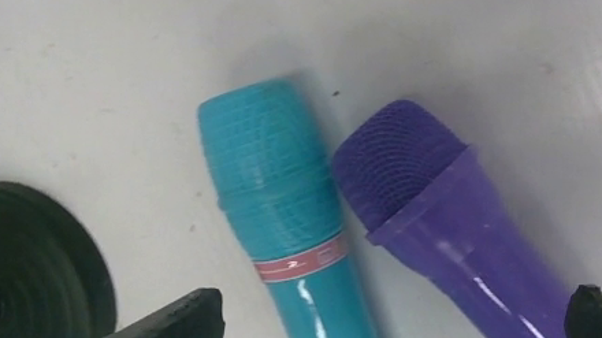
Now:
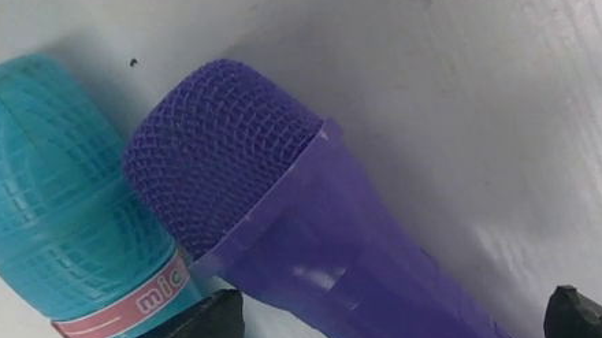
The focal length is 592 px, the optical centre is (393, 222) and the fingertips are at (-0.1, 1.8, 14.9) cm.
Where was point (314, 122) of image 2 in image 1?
[460, 147]
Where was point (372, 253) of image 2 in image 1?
[494, 242]
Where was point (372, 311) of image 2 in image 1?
[490, 284]
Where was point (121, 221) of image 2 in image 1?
[319, 194]
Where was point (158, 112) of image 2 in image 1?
[359, 129]
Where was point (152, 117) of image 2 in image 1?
[356, 131]
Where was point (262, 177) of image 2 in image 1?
[419, 180]
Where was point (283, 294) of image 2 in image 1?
[425, 264]
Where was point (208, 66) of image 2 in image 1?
[395, 102]
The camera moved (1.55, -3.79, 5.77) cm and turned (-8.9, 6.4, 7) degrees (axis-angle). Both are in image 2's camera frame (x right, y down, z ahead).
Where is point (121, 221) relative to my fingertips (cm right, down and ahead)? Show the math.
In image 1: (319, 194)
Lens distortion: small
Without the rotation = (319, 194) rotated by (8.9, -6.4, -7) degrees = (240, 113)
Disparity in x = 240 - 121 = 119 px
Pixels from centre = 240 - 393 = -153 px
Depth = (focal length × move right - pixels from centre × move ahead) / disparity = (592 × 1.55 - (-153) × 5.77) / 119 = (917.6 - (-882.81)) / 119 = 1800.41 / 119 = 15.1 cm
Right of the camera = (x - centre x) × depth / focal length = (121 - 393) × 15.1 / 592 = -6.9 cm
Down from the camera = (y - centre y) × depth / focal length = (221 - 222) × 15.1 / 592 = 0.0 cm
Offset = (right, down, depth) - fingertips = (-6.9, 0.0, 15.1) - (-0.1, 1.8, 14.9) = (-6.8, -1.8, 0.2) cm
Between the fingers? no
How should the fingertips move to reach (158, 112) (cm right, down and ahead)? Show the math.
In image 1: (359, 129)
Lens distortion: small
Without the rotation = (359, 129) rotated by (8.9, -6.4, -7) degrees = (272, 39)
Disparity in x = 272 - 158 = 114 px
Pixels from centre = 272 - 393 = -121 px
Depth = (focal length × move right - pixels from centre × move ahead) / disparity = (592 × 1.55 - (-121) × 5.77) / 114 = (917.6 - (-698.17)) / 114 = 1615.77 / 114 = 14.2 cm
Right of the camera = (x - centre x) × depth / focal length = (158 - 393) × 14.2 / 592 = -5.6 cm
Down from the camera = (y - centre y) × depth / focal length = (112 - 222) × 14.2 / 592 = -2.6 cm
Offset = (right, down, depth) - fingertips = (-5.6, -2.6, 14.2) - (-0.1, 1.8, 14.9) = (-5.5, -4.4, -0.7) cm
Between the fingers? no
